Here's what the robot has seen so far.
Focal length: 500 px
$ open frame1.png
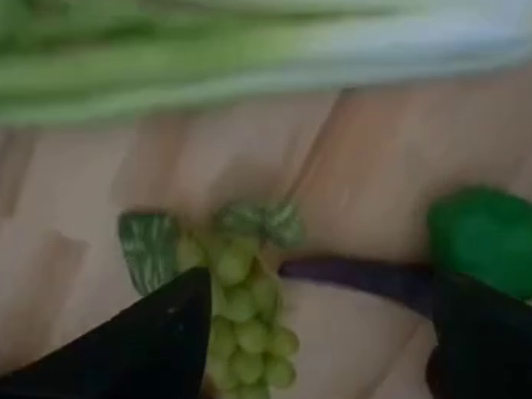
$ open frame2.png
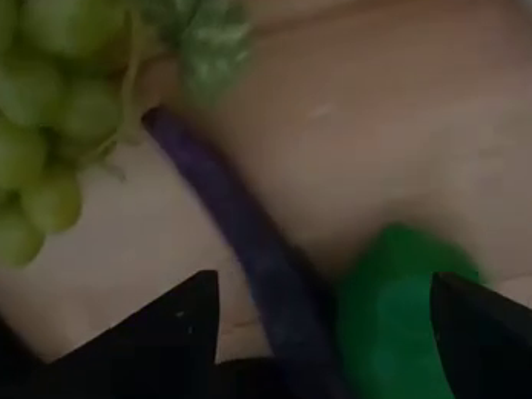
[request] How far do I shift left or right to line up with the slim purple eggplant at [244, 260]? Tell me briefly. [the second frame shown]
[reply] Probably 0.03 metres left.
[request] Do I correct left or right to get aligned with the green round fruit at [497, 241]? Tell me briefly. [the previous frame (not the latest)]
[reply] Looks like right.
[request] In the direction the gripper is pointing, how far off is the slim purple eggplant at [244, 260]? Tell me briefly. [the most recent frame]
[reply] About 0.09 metres.
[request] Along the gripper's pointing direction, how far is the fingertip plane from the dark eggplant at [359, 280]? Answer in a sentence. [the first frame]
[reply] It's 0.19 metres.
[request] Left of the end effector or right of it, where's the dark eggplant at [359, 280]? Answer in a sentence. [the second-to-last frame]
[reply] The answer is right.
